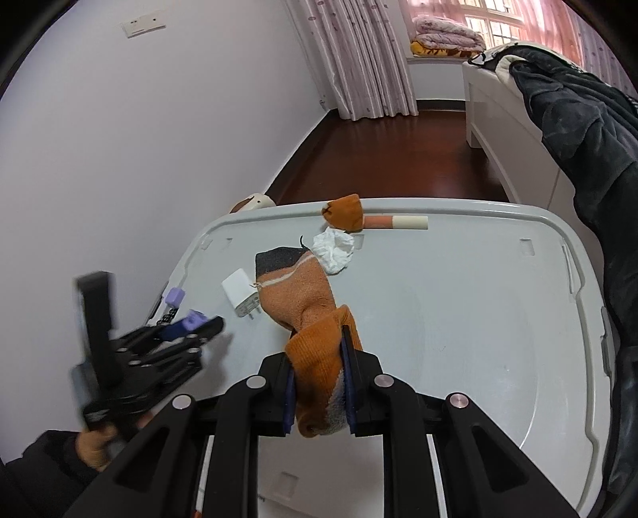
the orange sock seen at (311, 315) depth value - 10.7 cm.
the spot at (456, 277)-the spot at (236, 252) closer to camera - The spot at (456, 277).
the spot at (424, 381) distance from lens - 17.9 cm.
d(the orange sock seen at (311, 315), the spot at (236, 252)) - 28.8 cm.
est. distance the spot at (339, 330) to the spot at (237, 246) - 30.9 cm.
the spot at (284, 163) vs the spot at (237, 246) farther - The spot at (284, 163).
